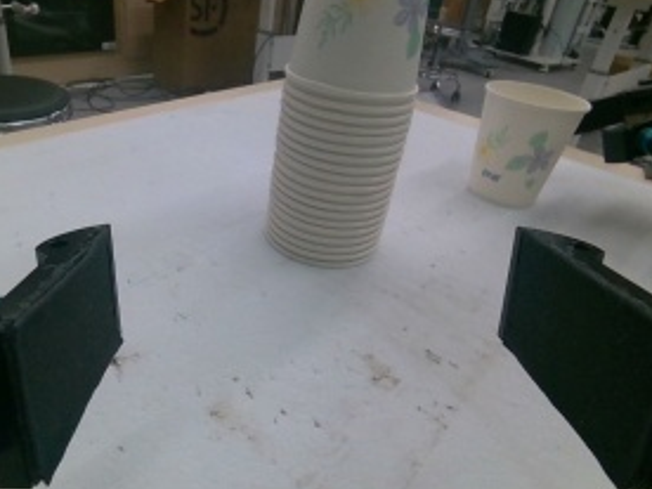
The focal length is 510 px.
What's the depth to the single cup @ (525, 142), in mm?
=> 365 mm
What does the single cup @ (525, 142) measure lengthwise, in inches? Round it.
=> 4 in
